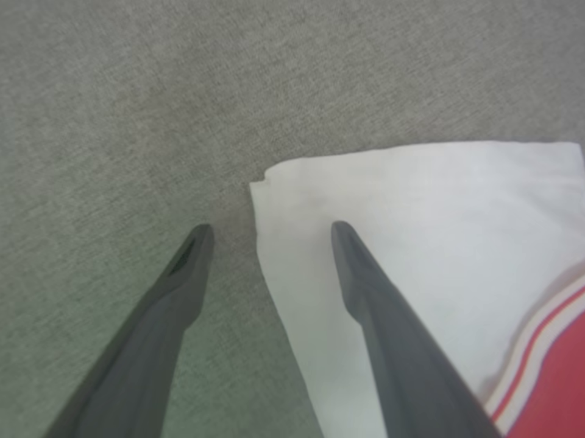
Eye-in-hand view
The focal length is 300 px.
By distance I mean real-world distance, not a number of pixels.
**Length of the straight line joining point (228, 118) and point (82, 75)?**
about 5.6cm

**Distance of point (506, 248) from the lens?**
about 12.2cm

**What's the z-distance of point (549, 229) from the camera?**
about 12.5cm

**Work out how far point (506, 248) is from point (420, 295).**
about 4.2cm

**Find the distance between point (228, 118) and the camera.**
about 10.9cm

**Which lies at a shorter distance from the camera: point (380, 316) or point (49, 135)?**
point (380, 316)

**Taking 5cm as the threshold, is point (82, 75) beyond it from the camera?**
yep

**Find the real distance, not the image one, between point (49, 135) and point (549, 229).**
about 20.0cm

